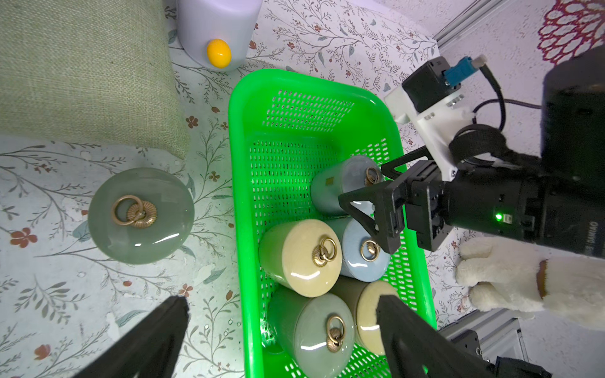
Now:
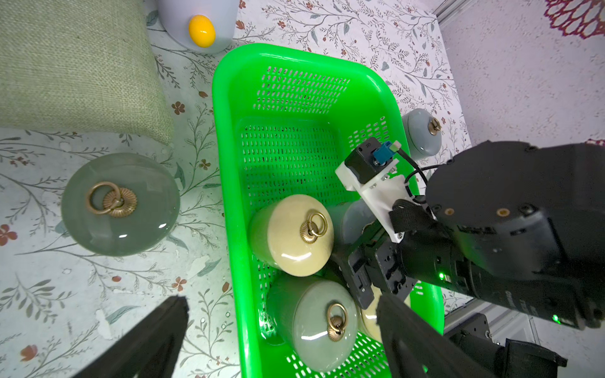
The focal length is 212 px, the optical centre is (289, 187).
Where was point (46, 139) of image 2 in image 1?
[69, 147]
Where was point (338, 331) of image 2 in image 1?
[337, 342]
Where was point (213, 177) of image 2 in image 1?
[222, 189]
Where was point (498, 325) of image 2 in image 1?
[489, 342]
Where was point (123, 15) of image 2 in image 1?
[151, 40]
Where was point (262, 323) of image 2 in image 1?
[262, 332]
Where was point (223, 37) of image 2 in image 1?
[238, 58]
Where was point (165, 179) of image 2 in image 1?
[180, 191]
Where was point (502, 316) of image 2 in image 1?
[493, 333]
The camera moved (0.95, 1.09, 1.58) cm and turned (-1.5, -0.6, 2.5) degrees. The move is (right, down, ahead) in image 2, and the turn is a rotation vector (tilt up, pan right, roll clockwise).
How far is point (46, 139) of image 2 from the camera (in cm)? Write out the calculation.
Match in image 1: (69, 147)
Lens distortion: small
Corrected for the turn = (69, 147) rotated by (1.5, 0.6, -2.5) degrees = (71, 151)
Disparity in x = 71 - 46 = 25 px
Pixels from centre = 71 - 289 = -218 px
Depth = (focal length × move right - pixels from centre × move ahead) / disparity = (212 × 0.95 - (-218) × 1.58) / 25 = (201.4 - (-344.44)) / 25 = 545.84 / 25 = 21.8 cm
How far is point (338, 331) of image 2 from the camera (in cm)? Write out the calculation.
Match in image 1: (337, 342)
Lens distortion: small, but non-square pixels can throw off triangulation
Estimated depth ≈ 20.2 cm
